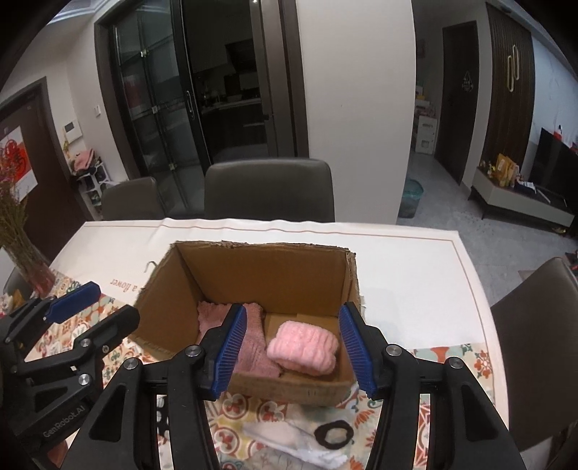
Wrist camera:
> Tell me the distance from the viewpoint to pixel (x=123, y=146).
~51.9 inches.
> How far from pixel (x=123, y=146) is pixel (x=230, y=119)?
~76.5 inches.
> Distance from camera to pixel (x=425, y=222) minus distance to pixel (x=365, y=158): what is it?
~17.3 inches.
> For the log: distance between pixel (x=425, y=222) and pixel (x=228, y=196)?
~63.7 inches.
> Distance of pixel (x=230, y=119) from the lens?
~112.4 inches.
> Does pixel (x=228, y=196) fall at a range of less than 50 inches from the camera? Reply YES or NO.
YES.
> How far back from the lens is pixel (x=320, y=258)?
~9.8 inches.
